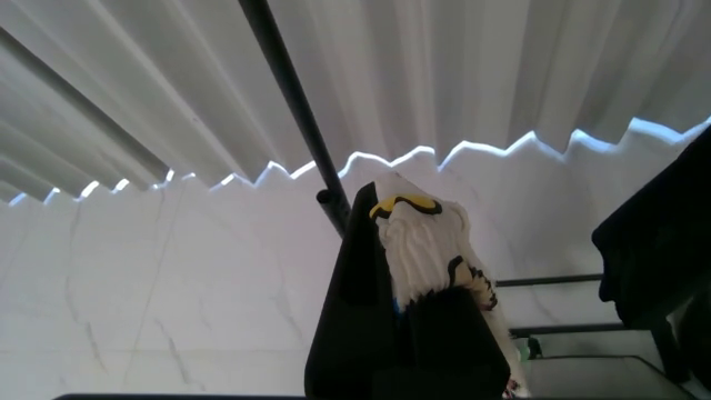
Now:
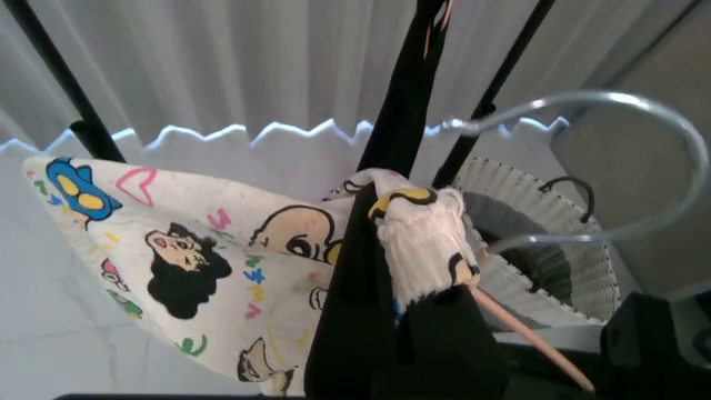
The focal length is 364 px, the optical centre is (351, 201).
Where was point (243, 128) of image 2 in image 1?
[431, 150]
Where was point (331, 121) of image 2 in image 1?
[531, 135]
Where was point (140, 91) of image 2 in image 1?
[333, 123]
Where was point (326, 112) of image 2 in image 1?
[527, 127]
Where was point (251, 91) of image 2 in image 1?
[443, 112]
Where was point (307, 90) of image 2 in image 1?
[509, 105]
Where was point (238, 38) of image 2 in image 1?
[436, 58]
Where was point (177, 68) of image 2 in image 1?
[369, 97]
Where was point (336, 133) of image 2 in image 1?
[538, 149]
